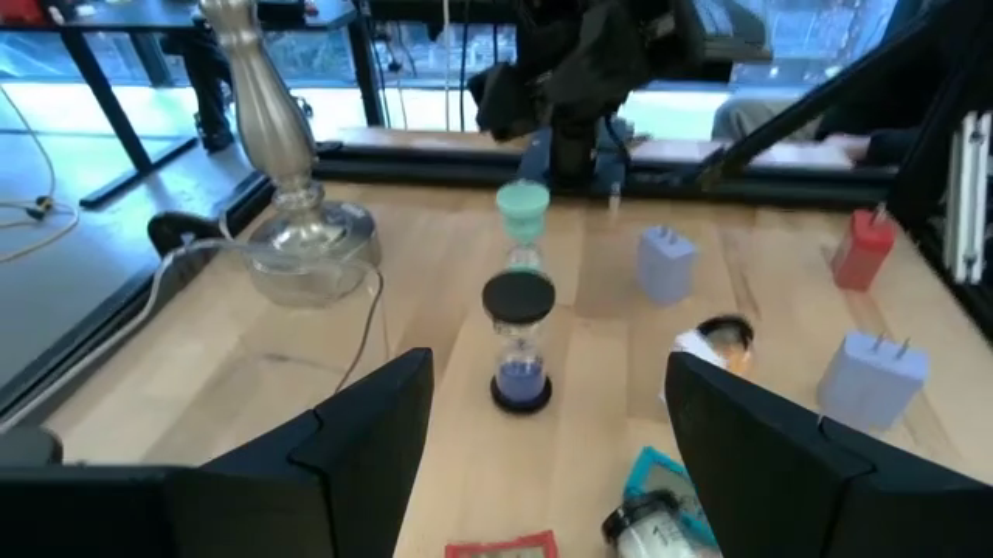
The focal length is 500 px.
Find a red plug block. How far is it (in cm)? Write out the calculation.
Pixel: (866, 245)
Edges: (845, 288), (882, 211)
Apparent size = sqrt((882 - 845)^2 + (288 - 211)^2) = 85 px
True size ≈ 7.2 cm
Distance = focal length * true size / apparent size = 500 * 7.2 / 85 = 42.4 cm
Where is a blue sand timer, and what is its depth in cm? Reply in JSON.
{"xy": [518, 292], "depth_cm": 31.7}
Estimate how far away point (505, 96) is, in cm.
37.2
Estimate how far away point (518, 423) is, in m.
0.358
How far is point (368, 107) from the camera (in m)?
2.200
